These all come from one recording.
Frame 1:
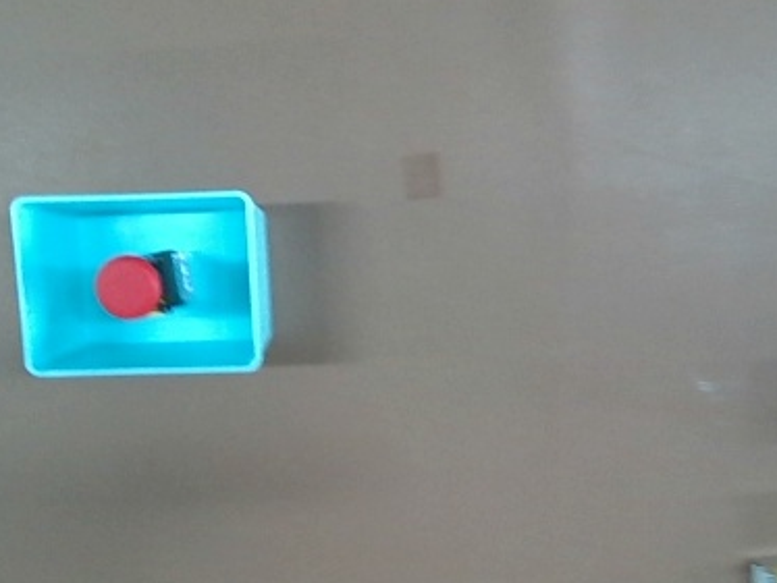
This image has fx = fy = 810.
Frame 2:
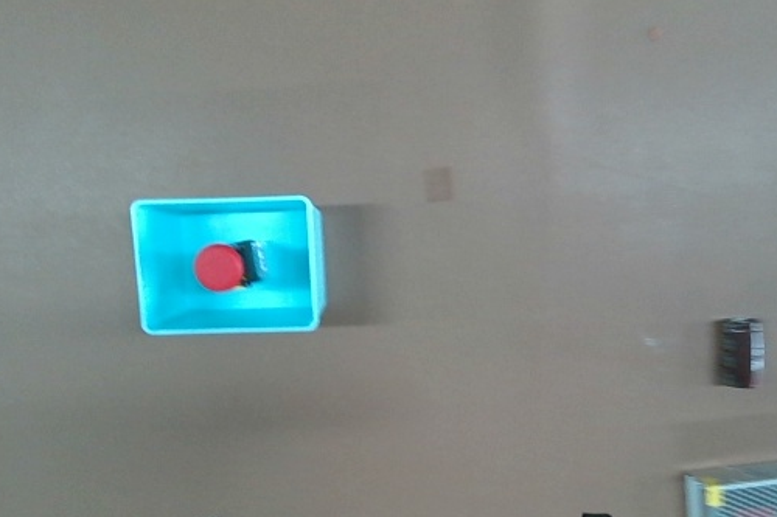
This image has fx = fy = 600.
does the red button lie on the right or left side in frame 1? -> Left.
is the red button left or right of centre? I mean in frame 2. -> Left.
